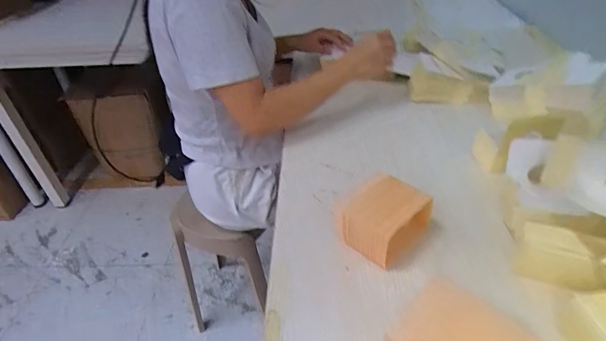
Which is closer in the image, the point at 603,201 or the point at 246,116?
the point at 603,201

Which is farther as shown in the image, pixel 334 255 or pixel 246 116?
pixel 246 116

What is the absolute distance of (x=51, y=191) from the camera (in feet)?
5.857

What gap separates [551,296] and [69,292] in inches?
59.78

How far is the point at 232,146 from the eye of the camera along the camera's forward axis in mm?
864

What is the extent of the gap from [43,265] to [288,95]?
1.320 m

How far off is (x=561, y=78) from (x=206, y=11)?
61.8cm

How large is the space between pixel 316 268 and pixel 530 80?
0.545 meters

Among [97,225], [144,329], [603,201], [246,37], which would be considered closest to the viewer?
[603,201]

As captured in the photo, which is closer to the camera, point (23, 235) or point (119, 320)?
point (119, 320)

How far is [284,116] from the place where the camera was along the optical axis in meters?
0.783

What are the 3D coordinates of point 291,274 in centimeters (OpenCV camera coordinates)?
(-1.5, 13.3, 49.9)

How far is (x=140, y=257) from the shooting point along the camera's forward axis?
151.4 cm

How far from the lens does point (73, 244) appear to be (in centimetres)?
159.6

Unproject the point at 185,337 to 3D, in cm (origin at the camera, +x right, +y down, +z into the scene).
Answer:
(-37.6, 53.1, 124.5)

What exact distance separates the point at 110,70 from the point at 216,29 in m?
1.047

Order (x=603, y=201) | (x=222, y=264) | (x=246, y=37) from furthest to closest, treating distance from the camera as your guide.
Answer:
(x=222, y=264), (x=246, y=37), (x=603, y=201)

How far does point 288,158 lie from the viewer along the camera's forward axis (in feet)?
2.230

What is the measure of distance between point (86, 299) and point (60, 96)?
3.000 feet

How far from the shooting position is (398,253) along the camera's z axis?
0.499 m

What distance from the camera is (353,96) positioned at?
802mm

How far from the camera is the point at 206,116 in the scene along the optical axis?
799mm

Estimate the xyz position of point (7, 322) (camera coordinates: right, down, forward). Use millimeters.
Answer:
(-999, 514, 1320)
